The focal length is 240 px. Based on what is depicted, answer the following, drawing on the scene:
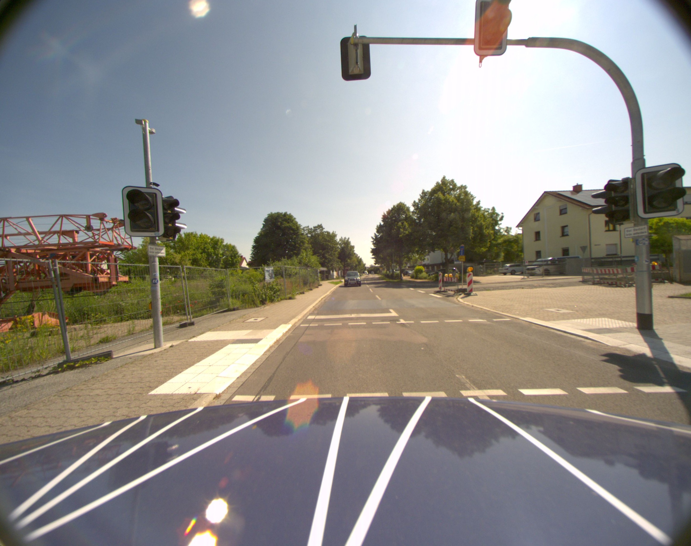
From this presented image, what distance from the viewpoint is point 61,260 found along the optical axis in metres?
7.70

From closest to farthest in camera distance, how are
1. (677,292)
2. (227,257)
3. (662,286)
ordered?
(677,292), (662,286), (227,257)

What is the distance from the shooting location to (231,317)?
9917mm

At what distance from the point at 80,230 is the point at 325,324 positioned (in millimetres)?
8553

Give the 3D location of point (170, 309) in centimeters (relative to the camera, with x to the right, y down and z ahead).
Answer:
(-904, 173, 1245)

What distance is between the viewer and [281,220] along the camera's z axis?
1902 inches

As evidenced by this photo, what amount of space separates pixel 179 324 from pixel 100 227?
13.5ft

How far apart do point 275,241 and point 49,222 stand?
131ft

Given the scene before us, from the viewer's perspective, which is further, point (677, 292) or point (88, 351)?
point (677, 292)

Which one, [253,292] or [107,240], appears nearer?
[107,240]

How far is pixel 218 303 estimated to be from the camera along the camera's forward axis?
12.6 metres

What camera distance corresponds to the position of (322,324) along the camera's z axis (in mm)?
7869

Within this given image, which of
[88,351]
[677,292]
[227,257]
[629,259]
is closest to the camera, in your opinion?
[88,351]

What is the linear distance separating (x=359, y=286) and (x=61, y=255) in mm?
21483

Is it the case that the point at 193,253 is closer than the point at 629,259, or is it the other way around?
the point at 629,259

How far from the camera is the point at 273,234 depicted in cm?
4819

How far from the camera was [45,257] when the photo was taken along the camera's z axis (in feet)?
24.0

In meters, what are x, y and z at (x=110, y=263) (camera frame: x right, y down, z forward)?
(-7.63, -0.41, 7.82)

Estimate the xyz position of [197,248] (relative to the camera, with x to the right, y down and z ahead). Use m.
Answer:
(-33.54, -6.11, 54.51)

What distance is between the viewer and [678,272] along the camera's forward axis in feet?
41.2

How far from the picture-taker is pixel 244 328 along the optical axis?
742cm

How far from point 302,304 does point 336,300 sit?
2.20 meters

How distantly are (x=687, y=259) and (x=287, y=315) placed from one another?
1988 centimetres
